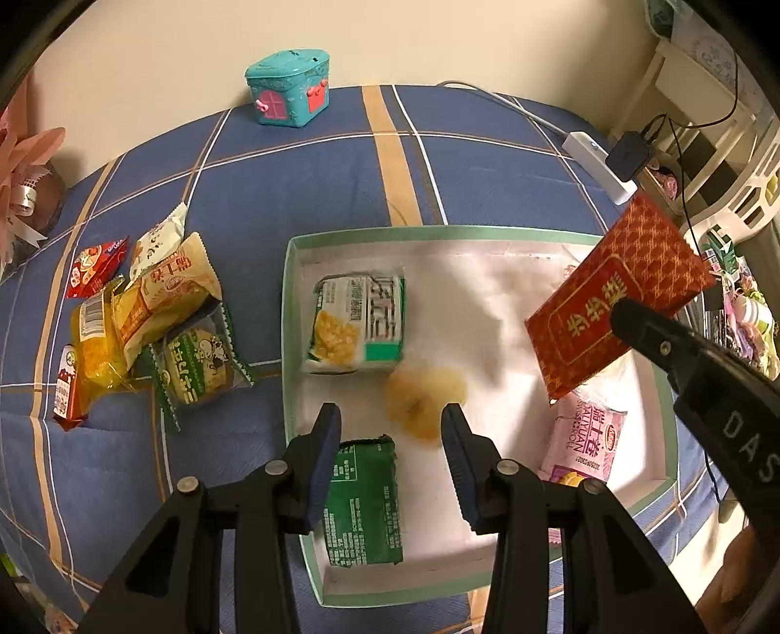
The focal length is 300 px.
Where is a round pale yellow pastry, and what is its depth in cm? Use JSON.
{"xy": [418, 395], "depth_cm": 17.7}
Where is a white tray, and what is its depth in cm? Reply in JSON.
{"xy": [475, 283], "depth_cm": 21.4}
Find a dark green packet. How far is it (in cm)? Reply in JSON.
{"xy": [361, 527], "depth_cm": 13.3}
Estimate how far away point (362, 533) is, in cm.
13.2
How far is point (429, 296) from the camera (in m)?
0.207
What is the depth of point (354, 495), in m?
0.139
